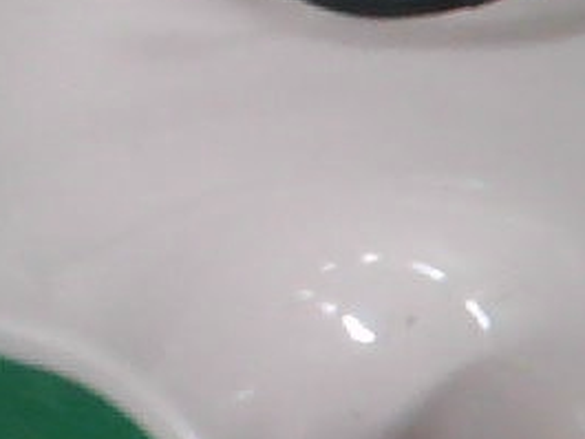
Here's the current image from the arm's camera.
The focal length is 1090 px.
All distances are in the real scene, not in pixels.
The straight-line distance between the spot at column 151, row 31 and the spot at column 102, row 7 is 6 millimetres.
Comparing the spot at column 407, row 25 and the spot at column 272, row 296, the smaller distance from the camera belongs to the spot at column 272, row 296.
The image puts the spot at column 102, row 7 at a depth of 136 millimetres.
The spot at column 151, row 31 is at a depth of 138 millimetres.
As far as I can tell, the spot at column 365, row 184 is 133 millimetres from the camera.
